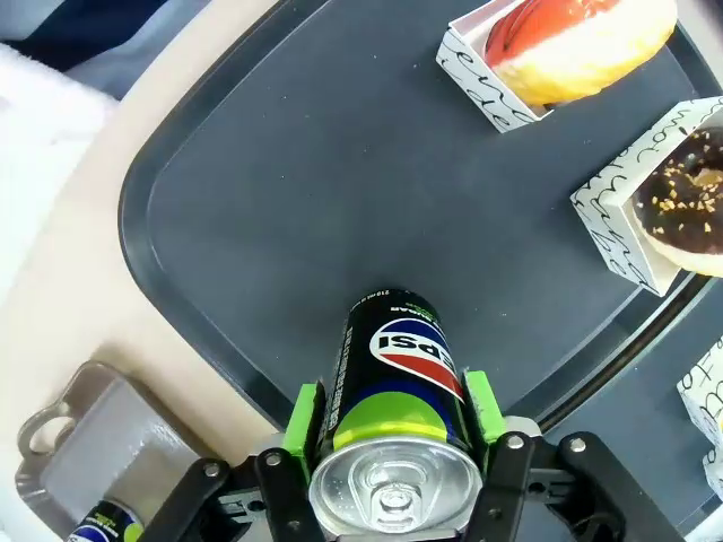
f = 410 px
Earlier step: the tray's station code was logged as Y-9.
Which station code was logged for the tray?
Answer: The tray's station code was logged as Y-9.
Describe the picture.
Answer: A gripper with green-tipped fingers holds a Pepsi can over a dark tray with donuts in patterned paper boxes, beside a smaller handled tray containing another can.
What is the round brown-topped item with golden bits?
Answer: A chocolate-glazed donut
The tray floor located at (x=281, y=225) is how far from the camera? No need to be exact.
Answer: Around 204 mm
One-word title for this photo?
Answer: Gripping
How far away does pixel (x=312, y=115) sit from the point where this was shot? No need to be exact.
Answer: Around 187 mm
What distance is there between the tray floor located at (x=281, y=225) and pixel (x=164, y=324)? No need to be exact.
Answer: Around 98 mm
